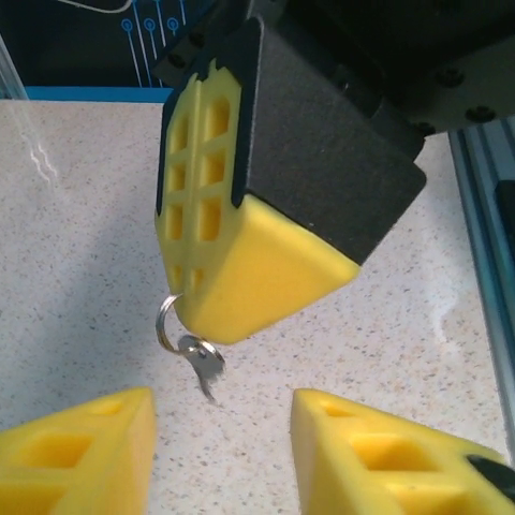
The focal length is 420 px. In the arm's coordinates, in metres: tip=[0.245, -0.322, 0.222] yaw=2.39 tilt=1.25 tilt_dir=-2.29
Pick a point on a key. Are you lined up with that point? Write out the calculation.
Key: pixel (208, 364)
Spot straight below the gripper: below the picture
Offset right in the picture ≈ -0.005 m
Offset up in the picture ≈ 0.017 m
Picture right, in the arm's axes = (cos(yaw), sin(yaw)) = (cos(2.39), sin(2.39)) = (-0.731, 0.683)
Picture up, in the arm's axes = (-sin(yaw), cos(yaw)) = (-0.683, -0.731)
Move = offset right * picture right + offset up * picture up = -0.005 * (-0.731, 0.683) + 0.017 * (-0.683, -0.731) = (-0.008, -0.016) m
Goal = tip + move = (0.245, -0.322) + (-0.008, -0.016) = (0.237, -0.338) m
Distance to move = sqrt((-0.008)^2 + (-0.016)^2) = 0.018 m
Lined up (within 0.02 m)? 0.018 < 0.02, so yes
